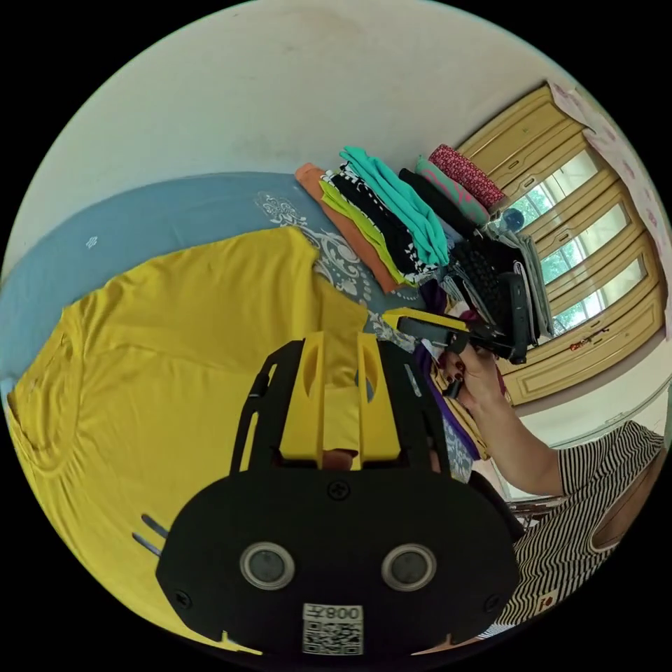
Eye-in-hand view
| measured depth of the point at 404,282 (centimetres) | 54 |
| measured depth of the point at 460,190 (centimetres) | 71 |
| measured depth of the point at 172,369 (centimetres) | 23 |
| measured depth of the point at 308,200 (centimetres) | 59 |
| measured depth of the point at 304,250 (centimetres) | 45 |
